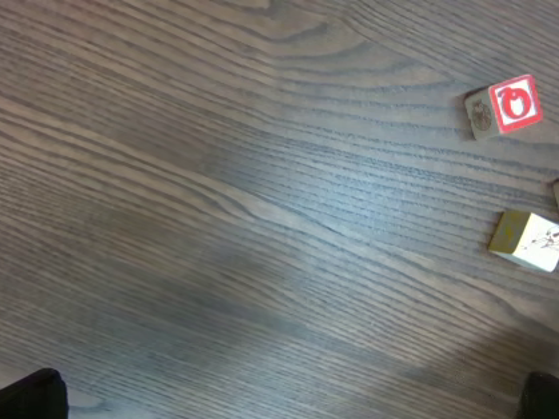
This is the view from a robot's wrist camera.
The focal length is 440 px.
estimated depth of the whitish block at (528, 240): 272 millimetres.
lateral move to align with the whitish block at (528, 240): 154 millimetres right.
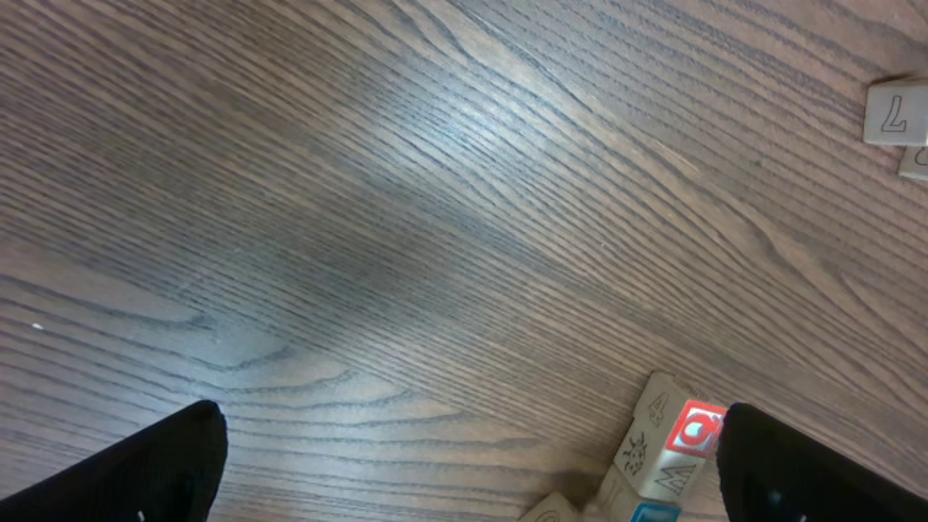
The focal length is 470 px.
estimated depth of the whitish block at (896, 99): 229 millimetres.
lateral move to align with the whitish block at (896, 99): 211 millimetres right.
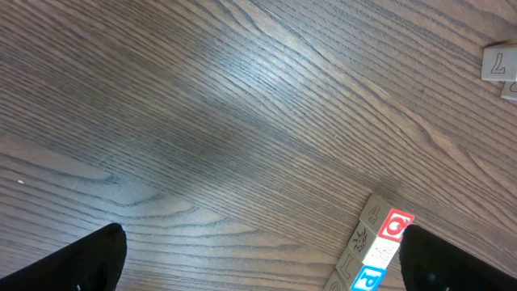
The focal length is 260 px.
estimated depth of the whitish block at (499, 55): 229 millimetres.
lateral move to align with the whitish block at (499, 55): 211 millimetres right.
